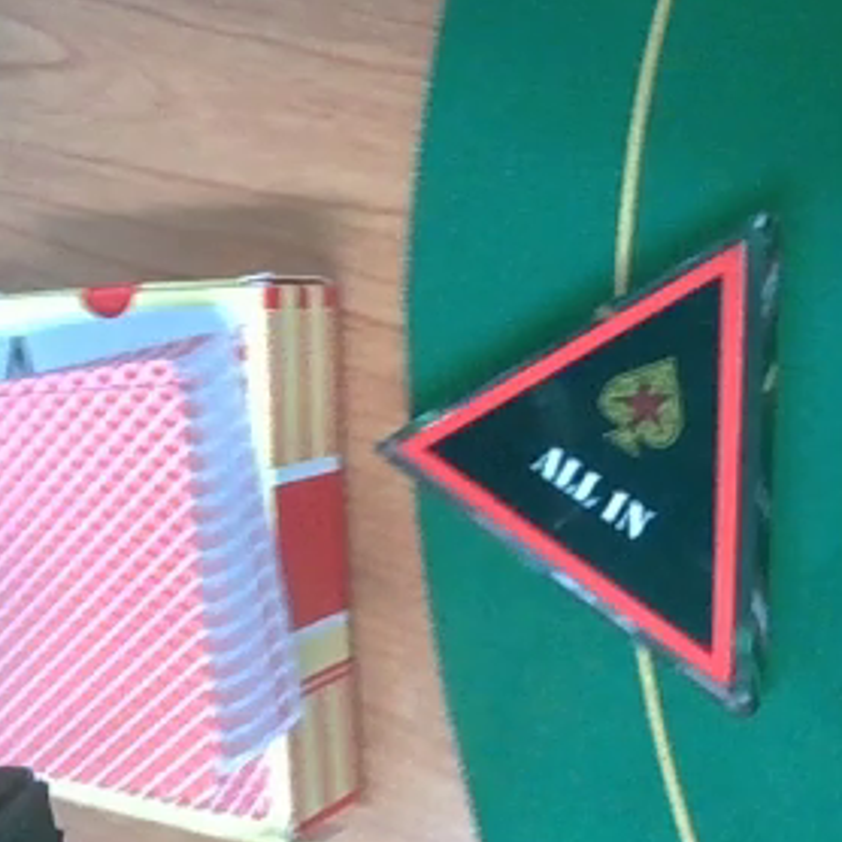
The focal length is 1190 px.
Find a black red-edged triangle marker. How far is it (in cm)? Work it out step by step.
Pixel: (613, 455)
Opposite edges: (563, 580), (775, 292)
Size in the image = √((775 - 563)² + (580 - 292)²) = 358 px
True size ≈ 5.0 cm
Depth = focal length × true size / size in the image = 1190 × 5.0 / 358 = 16.6 cm
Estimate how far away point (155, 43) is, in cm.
21.2
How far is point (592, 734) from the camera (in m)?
0.18
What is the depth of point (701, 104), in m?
0.17
